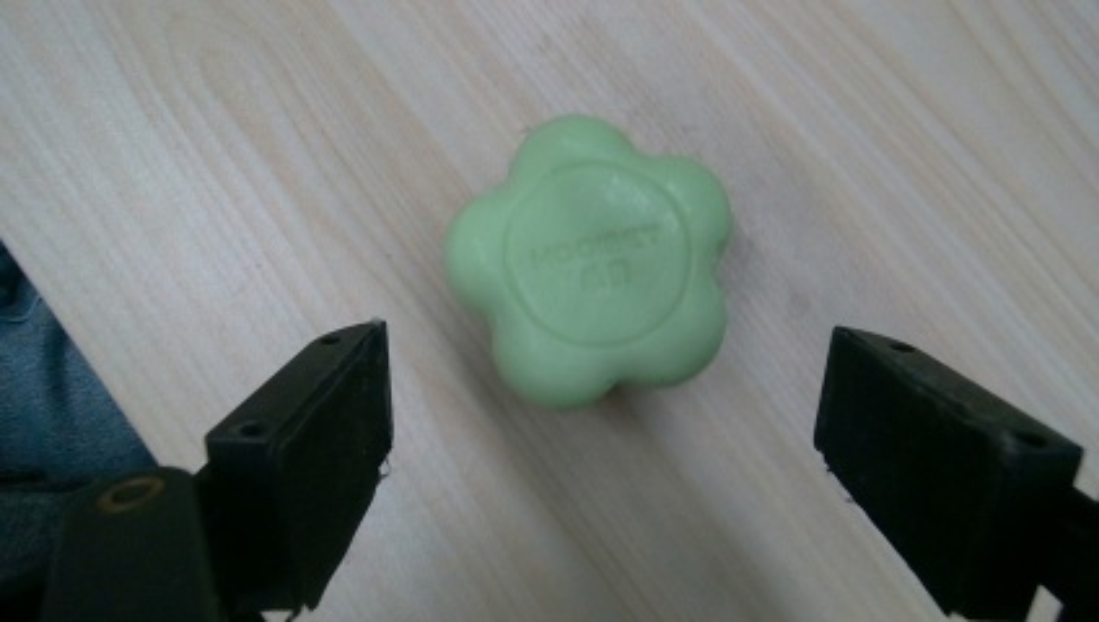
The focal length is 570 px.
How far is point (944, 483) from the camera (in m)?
0.07
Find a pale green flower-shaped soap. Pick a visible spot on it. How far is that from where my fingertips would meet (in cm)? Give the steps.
Where the fingertips would meet: at (593, 343), depth ≈ 11.2 cm
Pale green flower-shaped soap: at (584, 247), depth ≈ 11.8 cm
Ahead = object depth - fingertip depth = 11.8 - 11.2 = 0.6 cm
Right of the fingertips ≈ -0.1 cm
Down from the fingertips ≈ -2.0 cm
Distance = sqrt(ahead^2 + right^2 + down^2) = sqrt(0.6^2 + (-0.1)^2 + (-2.0)^2) = 2.1 cm
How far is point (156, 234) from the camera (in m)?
0.15
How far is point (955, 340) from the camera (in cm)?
15.6
